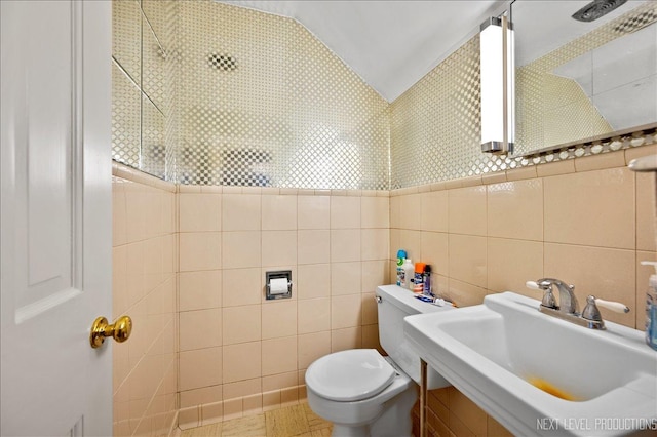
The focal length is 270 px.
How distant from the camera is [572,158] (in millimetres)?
862

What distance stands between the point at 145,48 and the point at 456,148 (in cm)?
148

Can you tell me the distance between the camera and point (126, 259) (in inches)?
34.0

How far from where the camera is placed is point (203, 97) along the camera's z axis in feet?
5.11

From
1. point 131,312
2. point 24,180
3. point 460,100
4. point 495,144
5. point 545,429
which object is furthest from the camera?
point 460,100

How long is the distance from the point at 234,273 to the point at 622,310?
1.56m

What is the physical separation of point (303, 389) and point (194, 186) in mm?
1394

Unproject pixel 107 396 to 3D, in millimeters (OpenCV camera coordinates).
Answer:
(-483, 389, 587)

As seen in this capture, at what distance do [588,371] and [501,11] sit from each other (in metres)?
1.30

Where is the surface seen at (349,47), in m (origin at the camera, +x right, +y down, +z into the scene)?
(0.13, -1.08, 1.70)

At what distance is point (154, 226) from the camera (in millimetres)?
1145

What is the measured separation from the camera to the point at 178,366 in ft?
4.89

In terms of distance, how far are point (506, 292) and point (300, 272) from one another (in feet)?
3.54

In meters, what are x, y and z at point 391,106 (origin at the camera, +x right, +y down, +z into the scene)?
(0.45, -0.79, 1.90)

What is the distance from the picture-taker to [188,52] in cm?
153

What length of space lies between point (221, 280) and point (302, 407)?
924 millimetres

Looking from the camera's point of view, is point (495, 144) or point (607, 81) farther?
point (495, 144)

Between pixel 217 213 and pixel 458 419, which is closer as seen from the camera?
pixel 458 419

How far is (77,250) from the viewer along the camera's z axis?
50 centimetres

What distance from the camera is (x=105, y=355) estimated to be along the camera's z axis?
58 centimetres

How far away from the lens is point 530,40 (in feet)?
3.31

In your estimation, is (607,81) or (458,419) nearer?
(607,81)

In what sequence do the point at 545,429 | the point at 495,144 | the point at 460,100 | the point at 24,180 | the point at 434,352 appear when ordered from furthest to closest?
the point at 460,100, the point at 495,144, the point at 434,352, the point at 545,429, the point at 24,180
